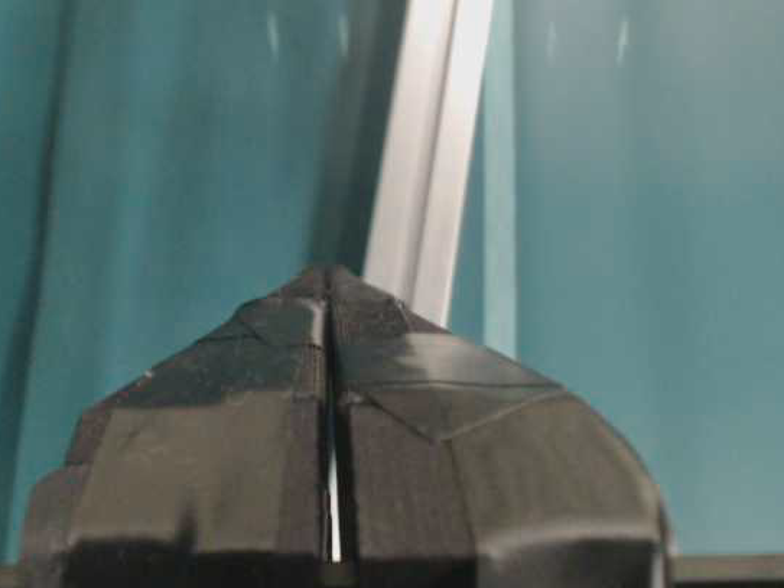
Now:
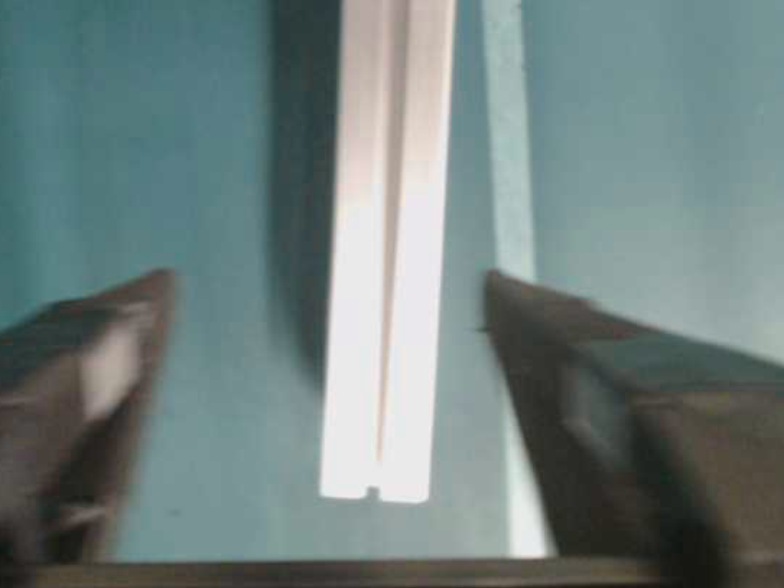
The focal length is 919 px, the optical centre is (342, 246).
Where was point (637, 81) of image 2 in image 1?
[609, 287]
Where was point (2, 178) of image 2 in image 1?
[72, 308]
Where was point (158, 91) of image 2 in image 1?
[217, 253]
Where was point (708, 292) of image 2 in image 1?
[670, 474]
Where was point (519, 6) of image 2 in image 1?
[515, 219]
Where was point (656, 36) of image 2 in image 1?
[624, 254]
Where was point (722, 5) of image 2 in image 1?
[677, 235]
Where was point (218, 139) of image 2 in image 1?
[260, 296]
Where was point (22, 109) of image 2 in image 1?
[103, 254]
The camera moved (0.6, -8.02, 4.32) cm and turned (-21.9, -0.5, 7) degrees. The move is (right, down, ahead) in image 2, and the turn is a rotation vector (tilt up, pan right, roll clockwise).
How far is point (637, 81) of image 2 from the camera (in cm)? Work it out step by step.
In image 1: (609, 287)
Lens distortion: small
Corrected for the turn = (609, 287) rotated by (21.9, 0.5, -7) degrees = (616, -113)
Shift in y = -113 − 81 = -194 px
Pixels from centre = -113 − 246 = -359 px
Depth = (focal length × move down − pixels from centre × move ahead) / shift = (919 × (-8.02) − (-359) × 4.32) / (-194) = (-7370.38 − (-1550.88)) / (-194) = -5819.5 / (-194) = 30.0 cm
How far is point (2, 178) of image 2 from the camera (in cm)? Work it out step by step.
In image 1: (72, 308)
Lens distortion: small
Corrected for the turn = (72, 308) rotated by (21.9, 0.5, -7) degrees = (57, -18)
Shift in y = -18 − 178 = -196 px
Pixels from centre = -18 − 246 = -264 px
Depth = (focal length × move down − pixels from centre × move ahead) / shift = (919 × (-8.02) − (-264) × 4.32) / (-196) = (-7370.38 − (-1140.48)) / (-196) = -6229.9 / (-196) = 31.8 cm
